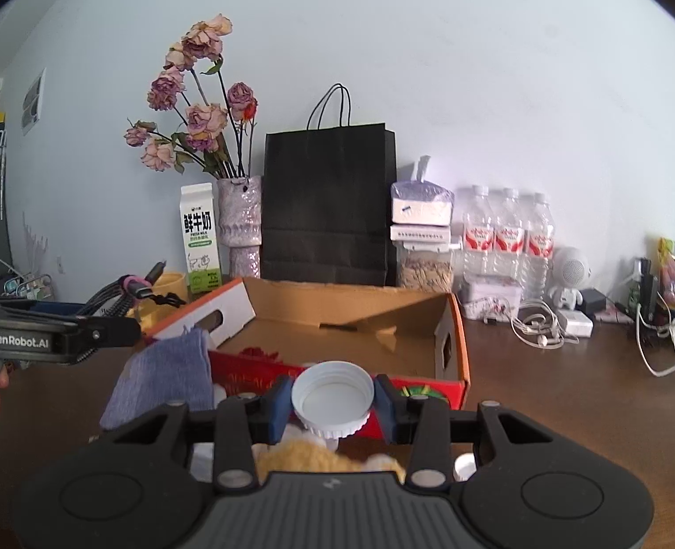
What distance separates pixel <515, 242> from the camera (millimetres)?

550 mm

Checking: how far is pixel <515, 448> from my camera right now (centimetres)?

5.8 cm

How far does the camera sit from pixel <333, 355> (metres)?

0.416 m

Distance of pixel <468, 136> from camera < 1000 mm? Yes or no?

yes

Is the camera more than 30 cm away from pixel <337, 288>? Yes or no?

yes

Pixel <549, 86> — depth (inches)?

19.0 in

